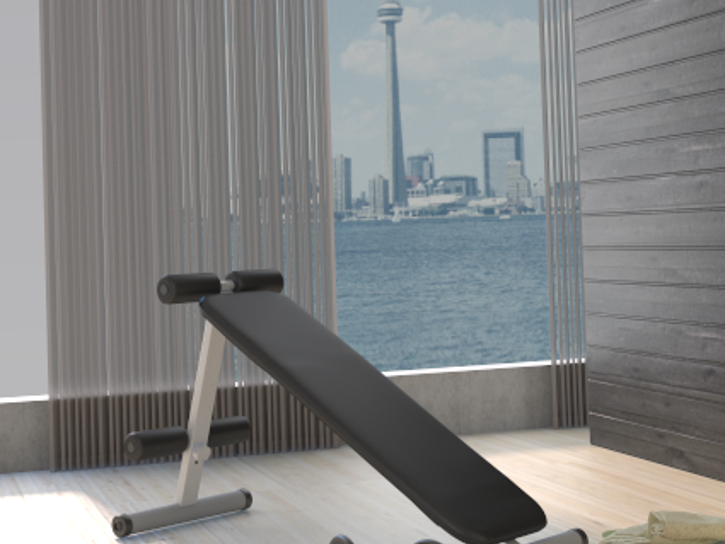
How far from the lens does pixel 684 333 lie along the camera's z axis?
200 inches

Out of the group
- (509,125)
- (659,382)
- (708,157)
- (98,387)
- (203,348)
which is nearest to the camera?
(203,348)

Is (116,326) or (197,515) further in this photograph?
(116,326)

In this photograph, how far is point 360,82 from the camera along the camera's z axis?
3591 centimetres

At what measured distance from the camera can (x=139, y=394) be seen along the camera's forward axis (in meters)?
5.81

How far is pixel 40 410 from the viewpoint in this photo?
19.0 feet

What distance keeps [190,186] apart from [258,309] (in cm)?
166

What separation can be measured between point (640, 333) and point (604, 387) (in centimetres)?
38

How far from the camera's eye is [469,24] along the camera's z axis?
3525 centimetres

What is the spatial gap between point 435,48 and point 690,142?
30.8 metres

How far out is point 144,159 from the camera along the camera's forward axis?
583 cm

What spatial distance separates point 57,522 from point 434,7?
3159cm

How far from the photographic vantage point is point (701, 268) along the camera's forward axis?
496cm

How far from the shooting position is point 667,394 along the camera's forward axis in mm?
5236

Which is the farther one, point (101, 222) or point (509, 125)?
point (509, 125)

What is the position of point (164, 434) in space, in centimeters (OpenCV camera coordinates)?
(-57, 47, 447)

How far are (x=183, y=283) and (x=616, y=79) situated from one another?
2.00m

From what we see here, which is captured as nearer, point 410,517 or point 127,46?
point 410,517

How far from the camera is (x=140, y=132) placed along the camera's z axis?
580 centimetres

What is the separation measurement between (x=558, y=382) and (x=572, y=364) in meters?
0.10

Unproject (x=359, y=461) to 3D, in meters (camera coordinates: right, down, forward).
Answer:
(-0.01, 0.70, 5.68)

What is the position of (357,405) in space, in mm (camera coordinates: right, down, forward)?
(-12, 349, 4036)

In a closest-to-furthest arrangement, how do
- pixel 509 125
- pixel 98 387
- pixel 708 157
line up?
pixel 708 157, pixel 98 387, pixel 509 125
